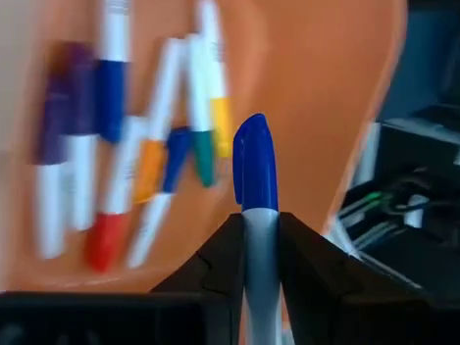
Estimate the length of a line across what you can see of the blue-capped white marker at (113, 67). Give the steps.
Actual size ≈ 1.3 cm
Endpoints: (98, 66), (128, 68)
Apparent size = √((128 - 98)² + (68 - 66)²) = 30 px
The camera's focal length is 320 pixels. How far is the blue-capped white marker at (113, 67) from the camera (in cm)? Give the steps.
Depth = focal length · actual size / apparent size = 320 · 1.3 / 30 = 13.9 cm
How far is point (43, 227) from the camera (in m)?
0.15
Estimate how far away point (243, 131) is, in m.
0.12
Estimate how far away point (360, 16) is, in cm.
14.7
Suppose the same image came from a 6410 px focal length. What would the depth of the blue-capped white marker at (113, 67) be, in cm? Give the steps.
Depth = focal length · actual size / apparent size = 6410 · 1.3 / 30 = 277.8 cm
